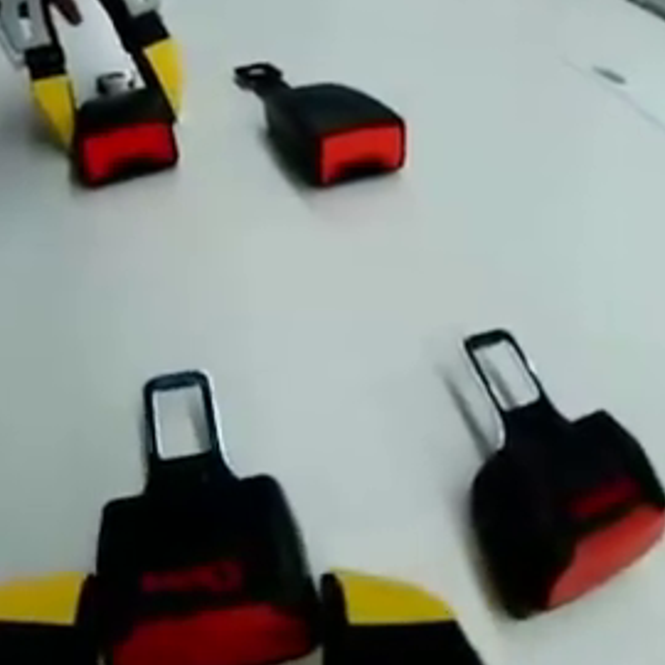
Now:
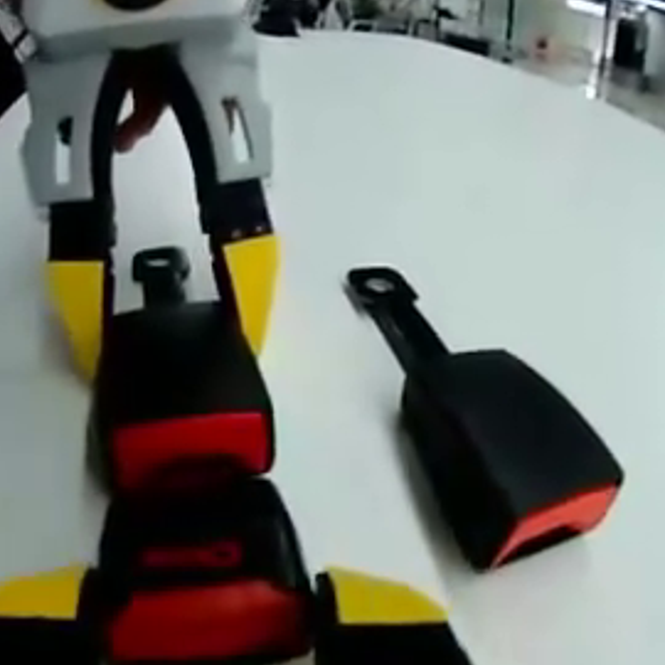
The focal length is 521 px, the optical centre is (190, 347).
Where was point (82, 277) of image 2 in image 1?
[54, 87]
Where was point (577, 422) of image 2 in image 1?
[373, 101]
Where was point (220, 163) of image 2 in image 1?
[130, 8]
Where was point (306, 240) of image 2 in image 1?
[207, 59]
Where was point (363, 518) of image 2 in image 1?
[243, 176]
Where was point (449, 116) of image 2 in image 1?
out of view
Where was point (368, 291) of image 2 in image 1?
[250, 77]
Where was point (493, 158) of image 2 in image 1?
out of view
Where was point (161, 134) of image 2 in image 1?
[93, 18]
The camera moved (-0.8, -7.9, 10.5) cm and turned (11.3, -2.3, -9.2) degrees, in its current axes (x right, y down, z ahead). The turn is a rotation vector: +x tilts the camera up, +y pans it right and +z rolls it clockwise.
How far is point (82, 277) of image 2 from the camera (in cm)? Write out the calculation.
Same point in image 1: (54, 87)
Lens distortion: too large to triangulate
Depth ~ 18.3 cm
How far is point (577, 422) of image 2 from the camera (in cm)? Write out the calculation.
Same point in image 1: (373, 101)
Lens distortion: too large to triangulate
Depth ~ 12.5 cm
